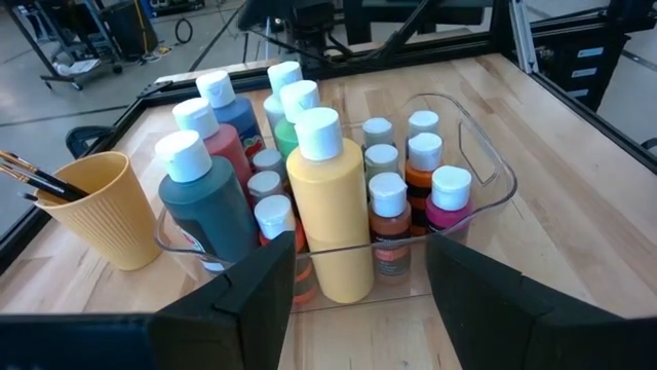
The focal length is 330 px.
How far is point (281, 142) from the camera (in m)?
0.257
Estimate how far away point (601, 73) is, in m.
0.679
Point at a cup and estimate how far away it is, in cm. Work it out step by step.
Position in the image: (110, 217)
Endpoints: (73, 161), (122, 269)
Size in pixels = √((122 - 73)² + (269 - 161)²) = 119 px
Real size ≈ 11.9 cm
Distance = focal length · real size / size in pixels = 330 · 11.9 / 119 = 33.0 cm
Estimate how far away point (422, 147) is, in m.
0.269
